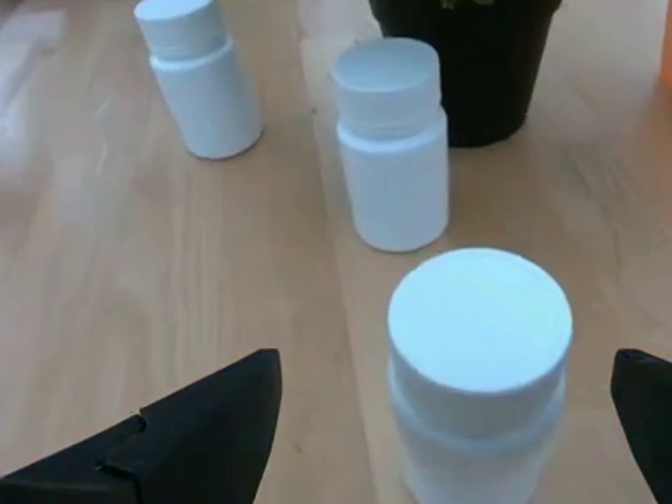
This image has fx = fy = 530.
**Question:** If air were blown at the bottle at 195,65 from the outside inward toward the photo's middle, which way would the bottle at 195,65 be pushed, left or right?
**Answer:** Right.

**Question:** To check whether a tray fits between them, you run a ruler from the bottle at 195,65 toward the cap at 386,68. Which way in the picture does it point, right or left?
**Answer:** Right.

